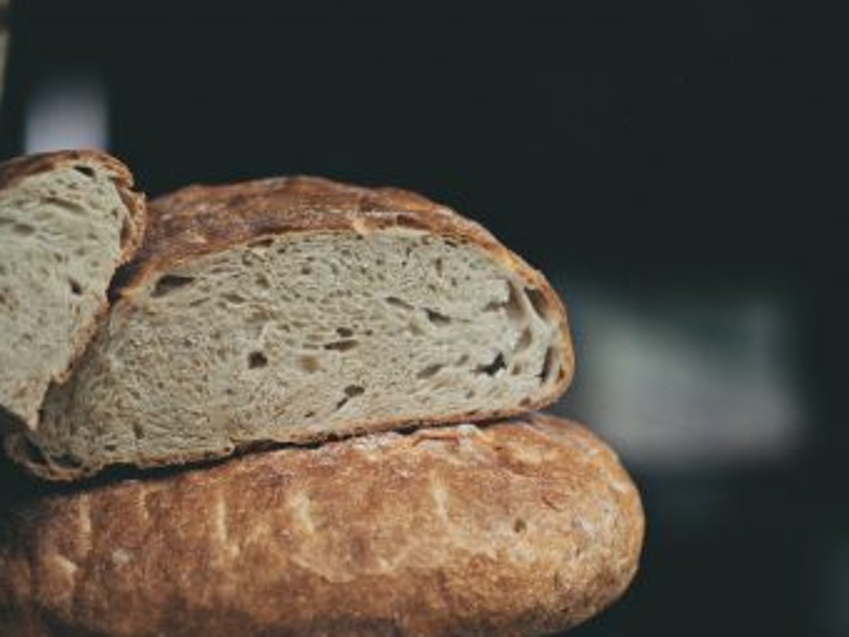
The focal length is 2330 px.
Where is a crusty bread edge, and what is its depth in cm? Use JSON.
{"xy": [415, 223], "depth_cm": 88.8}
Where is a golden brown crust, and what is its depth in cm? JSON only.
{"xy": [285, 560], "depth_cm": 85.1}
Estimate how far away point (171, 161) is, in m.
0.91
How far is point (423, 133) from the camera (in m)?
0.93
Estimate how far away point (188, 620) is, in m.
0.85
